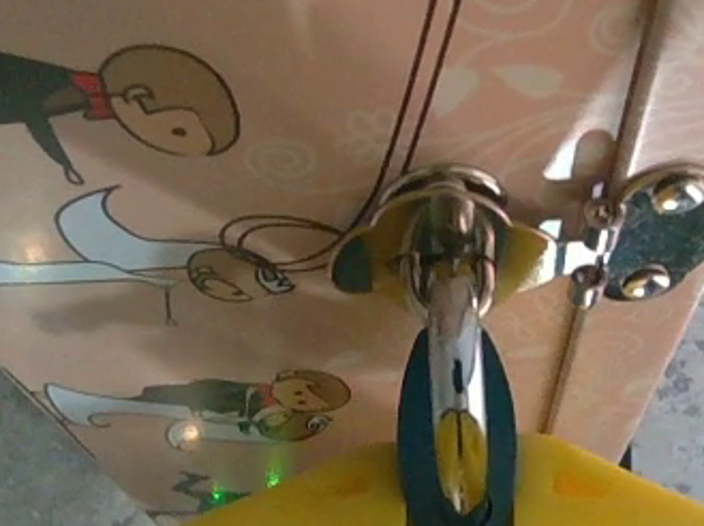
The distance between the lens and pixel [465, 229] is 8.2 centimeters.
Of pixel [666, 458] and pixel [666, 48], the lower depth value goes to pixel [666, 48].
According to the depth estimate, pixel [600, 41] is 6.8 centimeters from the camera.
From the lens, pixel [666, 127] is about 7.4 centimeters away.
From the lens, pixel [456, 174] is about 8.2 centimeters away.
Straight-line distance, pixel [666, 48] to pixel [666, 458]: 64.1 centimeters.
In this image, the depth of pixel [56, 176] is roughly 8.9 centimeters.
